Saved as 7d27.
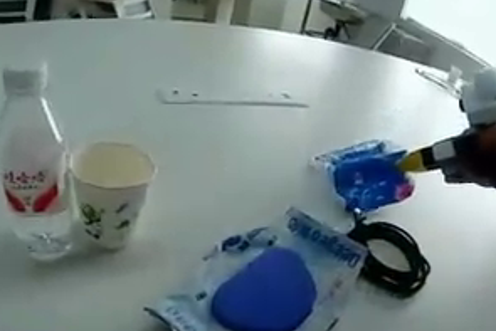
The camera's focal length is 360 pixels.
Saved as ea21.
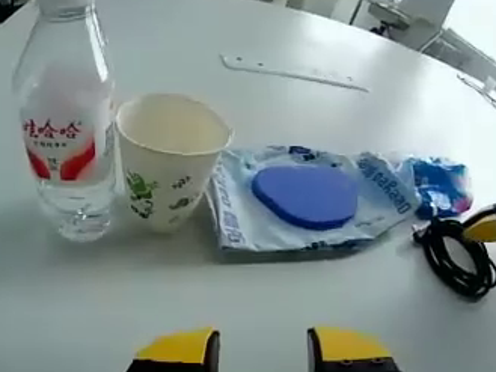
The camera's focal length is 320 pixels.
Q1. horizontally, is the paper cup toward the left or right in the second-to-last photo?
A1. left

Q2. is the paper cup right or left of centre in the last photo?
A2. left

